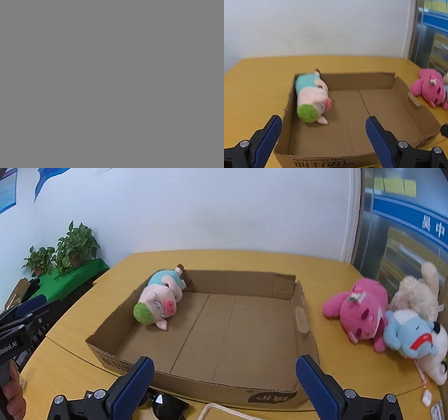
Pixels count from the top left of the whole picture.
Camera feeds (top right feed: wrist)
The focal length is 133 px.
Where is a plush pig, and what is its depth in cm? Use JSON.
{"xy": [314, 101], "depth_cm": 35.0}
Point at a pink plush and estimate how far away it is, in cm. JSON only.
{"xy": [428, 90], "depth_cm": 44.8}
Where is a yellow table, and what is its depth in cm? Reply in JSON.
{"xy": [242, 95], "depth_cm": 50.8}
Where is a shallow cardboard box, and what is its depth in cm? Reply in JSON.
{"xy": [418, 118], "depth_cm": 37.1}
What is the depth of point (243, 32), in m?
0.80
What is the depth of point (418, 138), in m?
0.32
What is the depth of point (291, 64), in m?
0.79
